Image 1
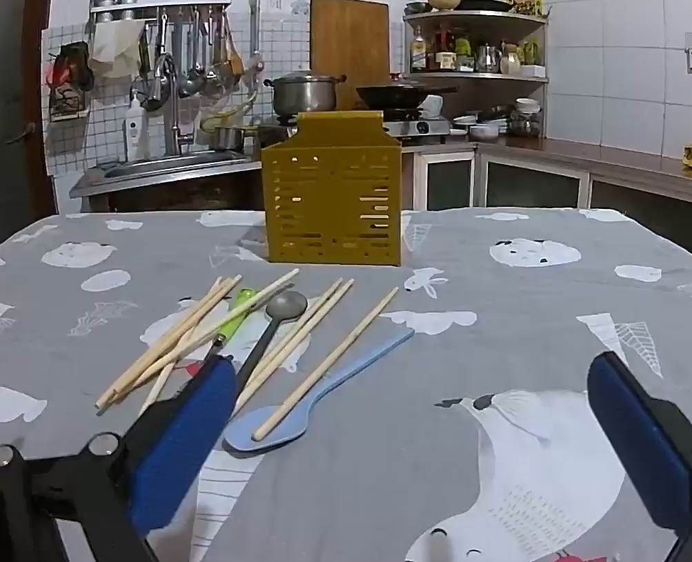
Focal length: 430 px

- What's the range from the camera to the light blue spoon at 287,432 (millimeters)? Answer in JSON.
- {"value_mm": 234}
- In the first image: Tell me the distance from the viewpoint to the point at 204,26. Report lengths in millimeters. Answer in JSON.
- {"value_mm": 1440}
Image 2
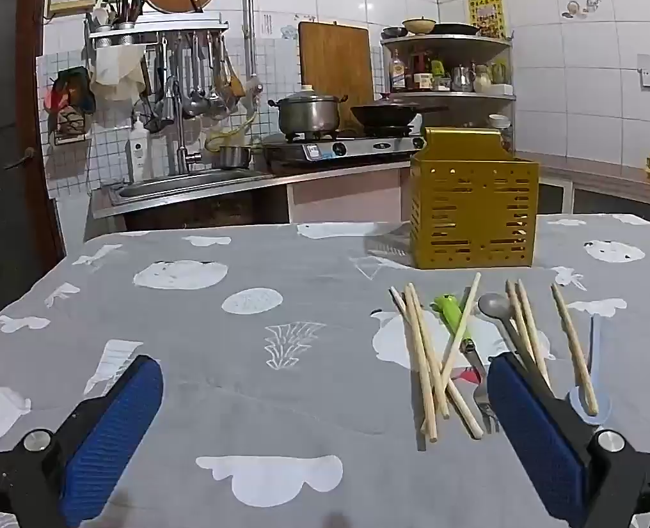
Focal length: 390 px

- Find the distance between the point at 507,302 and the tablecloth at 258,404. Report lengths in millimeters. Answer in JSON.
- {"value_mm": 243}
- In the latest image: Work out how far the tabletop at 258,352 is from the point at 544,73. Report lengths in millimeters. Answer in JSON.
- {"value_mm": 2154}
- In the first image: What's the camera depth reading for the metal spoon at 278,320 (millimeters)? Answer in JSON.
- {"value_mm": 349}
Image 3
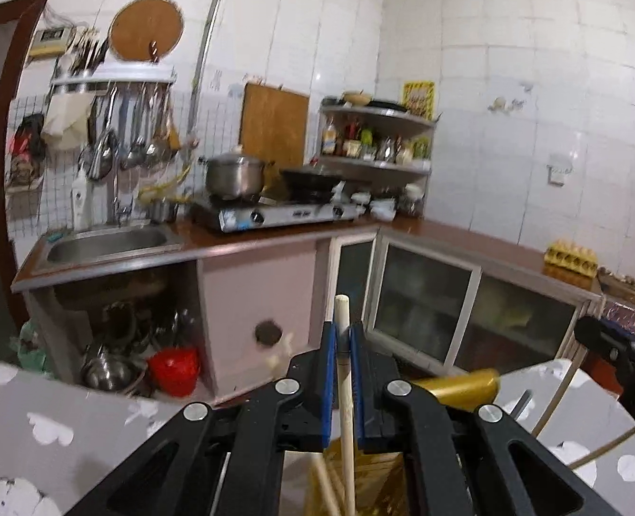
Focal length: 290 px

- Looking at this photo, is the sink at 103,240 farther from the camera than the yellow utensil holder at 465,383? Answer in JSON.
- {"value": true}
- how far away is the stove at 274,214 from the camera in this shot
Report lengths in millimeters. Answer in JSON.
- {"value_mm": 1089}
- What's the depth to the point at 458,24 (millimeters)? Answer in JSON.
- {"value_mm": 1338}
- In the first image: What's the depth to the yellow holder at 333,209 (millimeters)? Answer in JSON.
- {"value_mm": 451}
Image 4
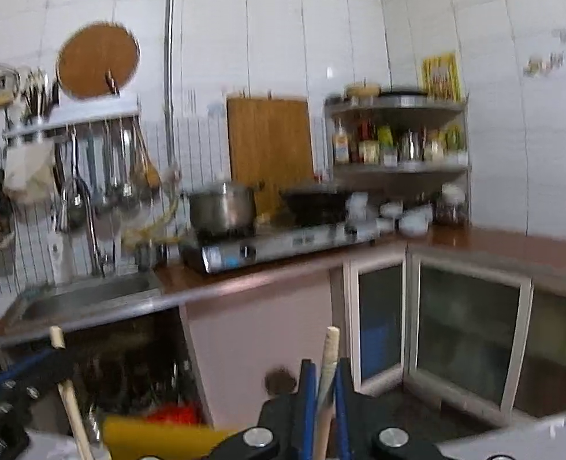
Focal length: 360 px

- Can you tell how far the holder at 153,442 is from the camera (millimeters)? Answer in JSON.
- {"value_mm": 166}
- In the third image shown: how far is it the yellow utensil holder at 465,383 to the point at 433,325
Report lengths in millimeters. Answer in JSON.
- {"value_mm": 1276}
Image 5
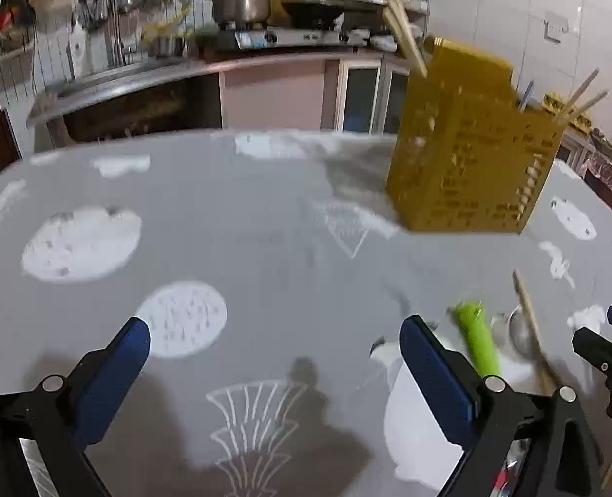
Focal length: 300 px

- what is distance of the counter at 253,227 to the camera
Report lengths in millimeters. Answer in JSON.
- {"value_mm": 240}
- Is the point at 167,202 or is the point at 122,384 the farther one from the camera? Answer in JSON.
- {"value": "point at 167,202"}
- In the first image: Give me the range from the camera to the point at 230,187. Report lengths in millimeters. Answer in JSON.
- {"value_mm": 1325}
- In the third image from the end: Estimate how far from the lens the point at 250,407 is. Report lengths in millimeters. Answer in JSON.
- {"value_mm": 65}
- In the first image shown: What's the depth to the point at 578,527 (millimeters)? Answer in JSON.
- {"value_mm": 152}
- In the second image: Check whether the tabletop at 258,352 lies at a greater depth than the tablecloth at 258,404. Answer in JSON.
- {"value": true}
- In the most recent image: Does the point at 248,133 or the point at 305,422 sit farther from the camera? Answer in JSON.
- {"value": "point at 248,133"}
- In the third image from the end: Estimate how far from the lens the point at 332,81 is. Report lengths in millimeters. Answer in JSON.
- {"value_mm": 1665}
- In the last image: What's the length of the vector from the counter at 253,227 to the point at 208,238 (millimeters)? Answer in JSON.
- {"value_mm": 37}
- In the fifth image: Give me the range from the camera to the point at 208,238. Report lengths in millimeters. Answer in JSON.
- {"value_mm": 227}
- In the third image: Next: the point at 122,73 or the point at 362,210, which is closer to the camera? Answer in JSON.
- {"value": "point at 122,73"}
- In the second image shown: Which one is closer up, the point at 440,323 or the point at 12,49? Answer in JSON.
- {"value": "point at 440,323"}
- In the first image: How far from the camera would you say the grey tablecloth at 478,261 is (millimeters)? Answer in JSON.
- {"value_mm": 452}
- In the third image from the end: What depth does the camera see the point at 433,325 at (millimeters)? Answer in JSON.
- {"value_mm": 1317}
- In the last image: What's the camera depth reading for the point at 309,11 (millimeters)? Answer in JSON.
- {"value_mm": 1084}
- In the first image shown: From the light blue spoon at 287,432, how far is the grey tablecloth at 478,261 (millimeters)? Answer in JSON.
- {"value_mm": 304}
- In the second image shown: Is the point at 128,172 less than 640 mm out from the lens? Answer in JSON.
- {"value": false}
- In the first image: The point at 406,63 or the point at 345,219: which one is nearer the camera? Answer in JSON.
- {"value": "point at 345,219"}
